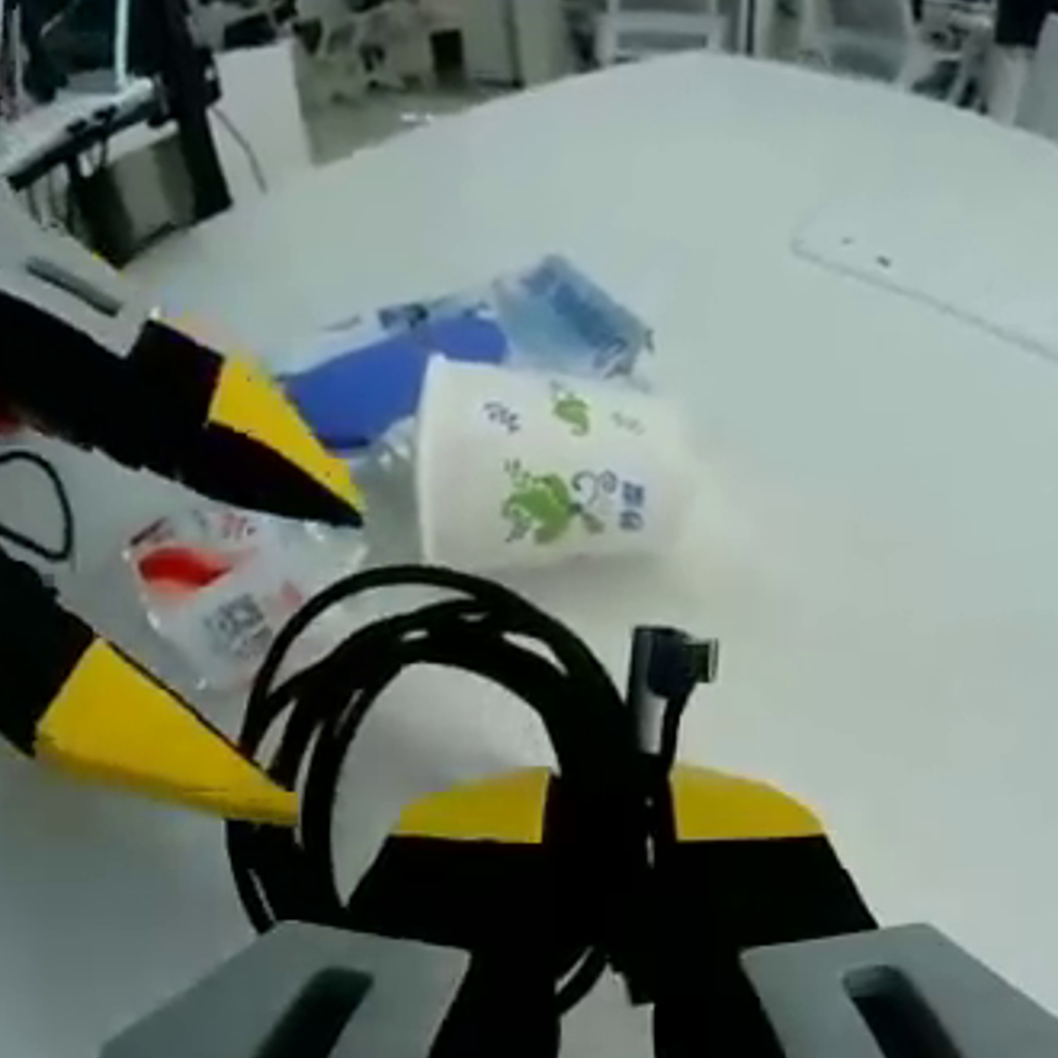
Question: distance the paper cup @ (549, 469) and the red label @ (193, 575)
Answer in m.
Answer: 0.112 m.

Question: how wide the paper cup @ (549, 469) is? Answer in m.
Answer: 0.081 m.

